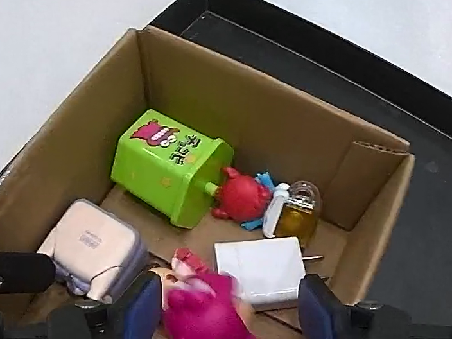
Estimate the green cube toy's real width, not how big it looks in the image. No need to be exact.
Best guess: 6 cm.

Compare the depth of the green cube toy and the pink figurine at pixel (206, 328). Which is farther?
The green cube toy is further.

how far apart the pink figurine at pixel (206, 328) and the green cube toy at pixel (170, 165)
No need to be exact.
Close to 8 cm.

